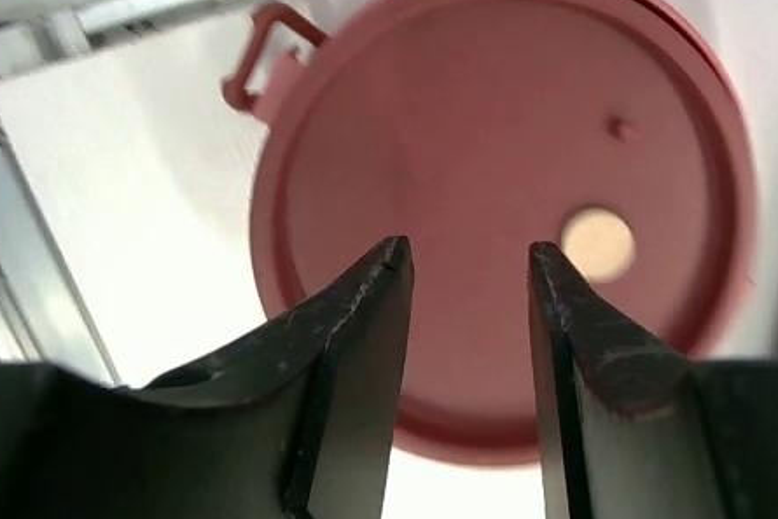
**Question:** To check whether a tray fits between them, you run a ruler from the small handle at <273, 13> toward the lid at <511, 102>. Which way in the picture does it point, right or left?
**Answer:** right

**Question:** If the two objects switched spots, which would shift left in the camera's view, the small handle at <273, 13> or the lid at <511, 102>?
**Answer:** the lid

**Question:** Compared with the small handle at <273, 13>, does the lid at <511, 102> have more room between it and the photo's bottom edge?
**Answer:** no

